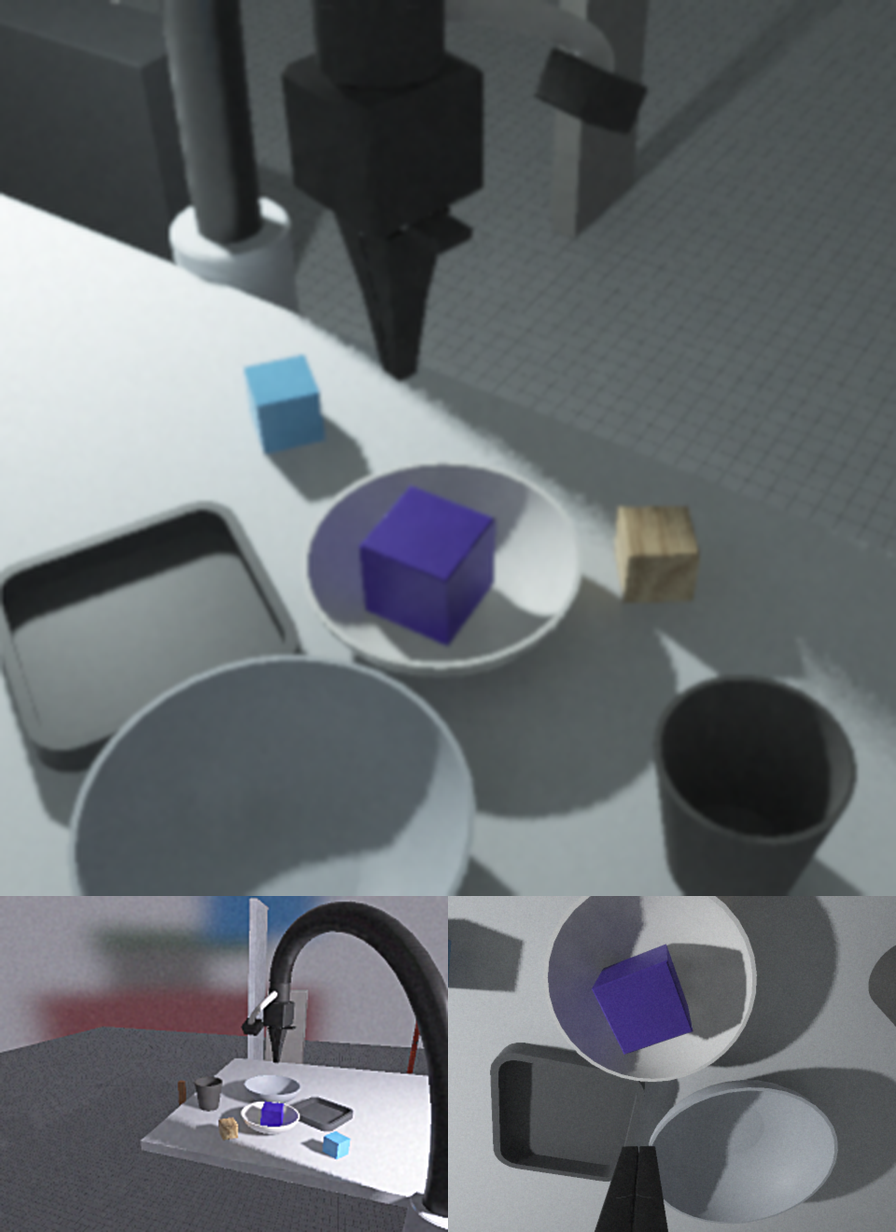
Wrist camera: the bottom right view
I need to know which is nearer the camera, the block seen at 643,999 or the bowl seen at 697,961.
The block is in front.
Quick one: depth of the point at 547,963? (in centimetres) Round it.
Around 23 cm.
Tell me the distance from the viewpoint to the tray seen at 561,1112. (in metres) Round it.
0.34 m or so.
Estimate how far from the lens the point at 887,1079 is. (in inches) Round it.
Around 13 in.
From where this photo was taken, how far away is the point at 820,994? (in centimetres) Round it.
About 29 cm from the camera.
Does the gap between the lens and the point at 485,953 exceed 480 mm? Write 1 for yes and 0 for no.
0
